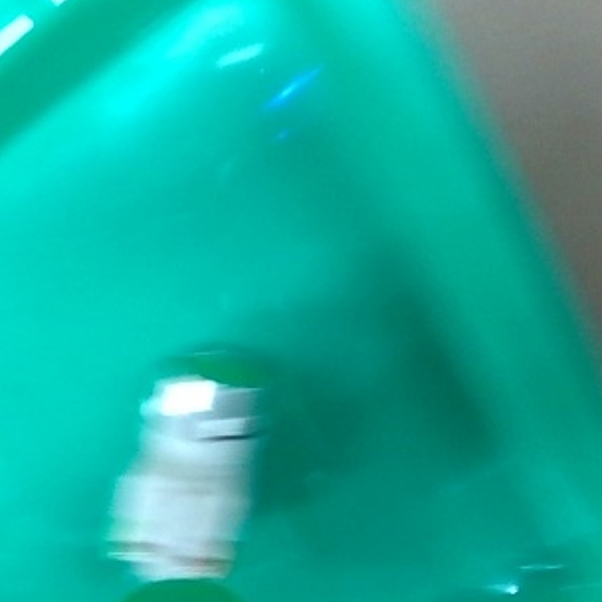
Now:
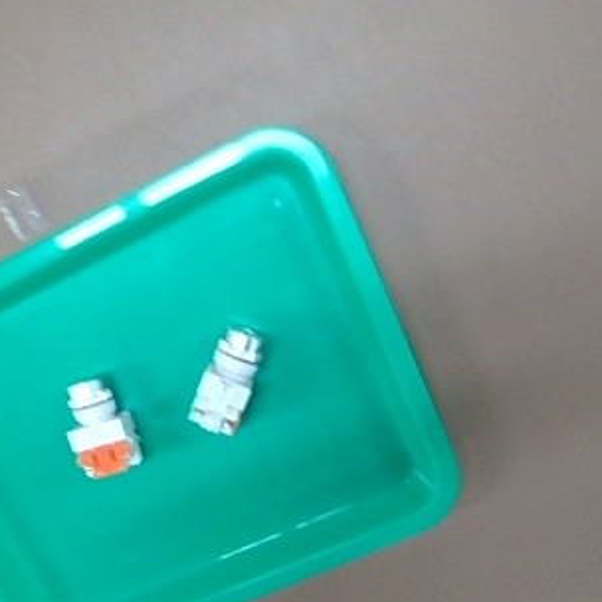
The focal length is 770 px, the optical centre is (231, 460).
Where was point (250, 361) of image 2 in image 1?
[228, 434]
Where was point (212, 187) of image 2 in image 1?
[72, 37]
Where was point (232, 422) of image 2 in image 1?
[210, 559]
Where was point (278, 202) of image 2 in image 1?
[242, 54]
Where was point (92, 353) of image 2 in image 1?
out of view
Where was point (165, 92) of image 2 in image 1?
out of view
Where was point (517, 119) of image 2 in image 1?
out of view
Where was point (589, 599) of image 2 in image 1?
out of view
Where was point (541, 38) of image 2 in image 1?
out of view
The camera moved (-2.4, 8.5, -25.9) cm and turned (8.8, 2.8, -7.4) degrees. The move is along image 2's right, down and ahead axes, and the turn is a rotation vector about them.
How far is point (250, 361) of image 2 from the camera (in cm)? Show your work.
Match in image 1: (228, 434)
Lens distortion: small
With the camera's turn undone = (228, 434) rotated by (-8.8, -2.8, 7.4) degrees = (186, 550)
Shift in y = 550 - 361 = 189 px
Pixels from centre = 550 - 460 = 90 px
Depth = (focal length · move down - pixels from centre · move ahead) / shift = (770 · 8.5 - 90 · (-25.9)) / 189 = (6545 - (-2331)) / 189 = 8876 / 189 = 47.0 cm
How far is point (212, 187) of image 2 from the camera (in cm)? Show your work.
Match in image 1: (72, 37)
Lens distortion: small
With the camera's turn undone = (72, 37) rotated by (-8.8, -2.8, 7.4) degrees = (90, 159)
Shift in x = 90 - 212 = -122 px
Pixels from centre = 90 - 231 = -141 px
Depth = (focal length · move right - pixels from centre · move ahead) / shift = (770 · (-2.4) - (-141) · (-25.9)) / (-122) = (-1848 - 3651.9) / (-122) = -5499.9 / (-122) = 45.1 cm
